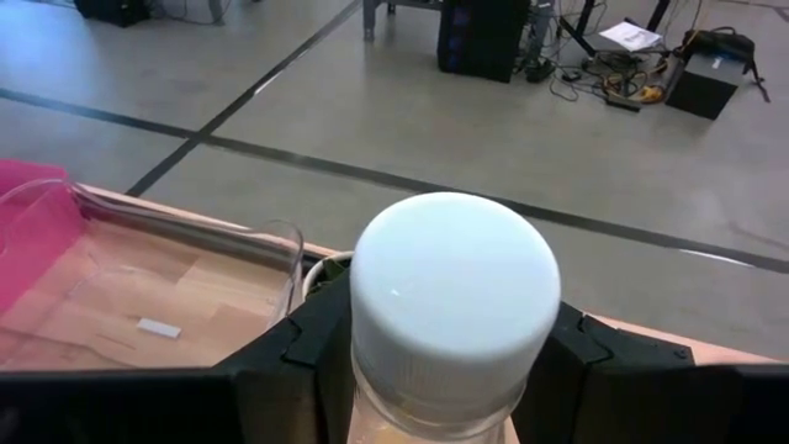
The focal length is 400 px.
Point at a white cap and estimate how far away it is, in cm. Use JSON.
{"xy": [456, 270], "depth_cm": 5.4}
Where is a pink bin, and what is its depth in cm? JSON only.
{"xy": [42, 222], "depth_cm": 37.6}
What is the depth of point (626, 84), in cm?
257.7
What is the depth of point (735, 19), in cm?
341.9
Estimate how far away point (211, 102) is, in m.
2.286
